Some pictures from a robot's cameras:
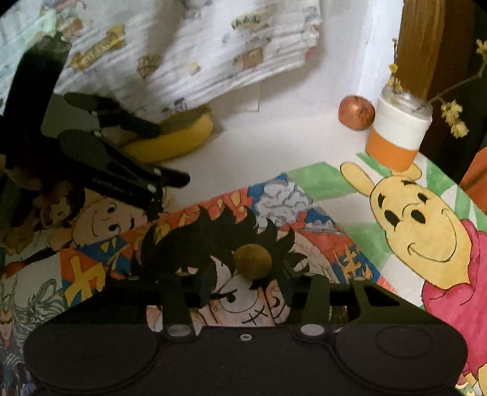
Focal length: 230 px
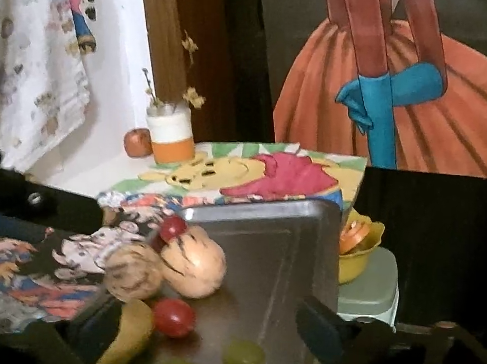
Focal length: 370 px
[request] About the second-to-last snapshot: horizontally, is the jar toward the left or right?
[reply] Right.
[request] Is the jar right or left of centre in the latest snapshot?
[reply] Left.
